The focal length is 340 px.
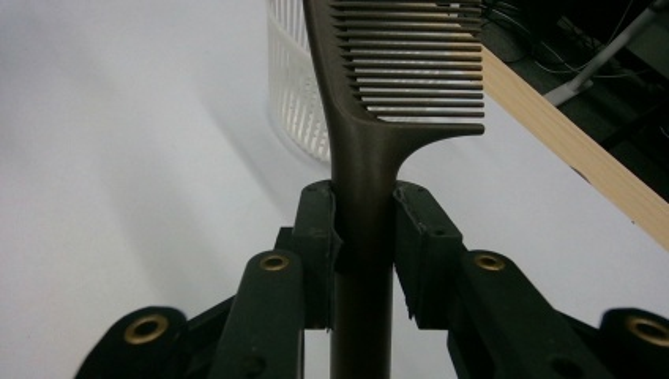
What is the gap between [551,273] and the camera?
0.266 meters

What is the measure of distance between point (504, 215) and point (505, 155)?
6.6cm

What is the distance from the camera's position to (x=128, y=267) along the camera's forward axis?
0.215 m

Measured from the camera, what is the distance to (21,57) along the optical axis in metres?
0.279

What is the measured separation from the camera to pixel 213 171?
10.20 inches

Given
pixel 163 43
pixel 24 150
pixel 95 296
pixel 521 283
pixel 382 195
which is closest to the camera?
pixel 521 283

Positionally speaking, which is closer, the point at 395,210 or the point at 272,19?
the point at 395,210

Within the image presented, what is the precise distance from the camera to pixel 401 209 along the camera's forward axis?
87mm

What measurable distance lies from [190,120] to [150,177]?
0.058m

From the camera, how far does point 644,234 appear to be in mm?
300

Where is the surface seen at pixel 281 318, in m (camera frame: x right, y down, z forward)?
(-0.008, 0.021, 0.055)

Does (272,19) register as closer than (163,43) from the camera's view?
Yes

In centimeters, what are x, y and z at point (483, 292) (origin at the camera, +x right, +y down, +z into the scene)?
(2.7, 1.8, 6.1)

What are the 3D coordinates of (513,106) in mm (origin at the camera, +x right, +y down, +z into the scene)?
(205, -94, 388)

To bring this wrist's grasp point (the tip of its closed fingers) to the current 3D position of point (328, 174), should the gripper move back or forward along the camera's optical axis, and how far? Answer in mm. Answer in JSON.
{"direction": "forward", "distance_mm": 164}

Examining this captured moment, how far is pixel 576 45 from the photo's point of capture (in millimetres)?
1518

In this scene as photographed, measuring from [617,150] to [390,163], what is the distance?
5.099 ft

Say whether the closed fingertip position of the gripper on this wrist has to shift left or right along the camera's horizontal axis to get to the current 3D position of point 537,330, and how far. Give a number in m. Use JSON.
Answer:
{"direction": "right", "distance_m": 0.022}

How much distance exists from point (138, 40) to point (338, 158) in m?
0.312

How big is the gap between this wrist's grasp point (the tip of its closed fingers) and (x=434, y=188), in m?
0.190

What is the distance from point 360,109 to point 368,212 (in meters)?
0.027

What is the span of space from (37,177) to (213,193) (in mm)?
117

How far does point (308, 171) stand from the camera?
0.899ft

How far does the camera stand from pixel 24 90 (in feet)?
0.869

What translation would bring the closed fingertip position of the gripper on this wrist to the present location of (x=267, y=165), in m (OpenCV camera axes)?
(-0.061, -0.025, 0.158)

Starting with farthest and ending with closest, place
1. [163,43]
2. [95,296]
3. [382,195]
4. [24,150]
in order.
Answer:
1. [163,43]
2. [24,150]
3. [95,296]
4. [382,195]

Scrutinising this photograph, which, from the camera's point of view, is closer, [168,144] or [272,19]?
[272,19]
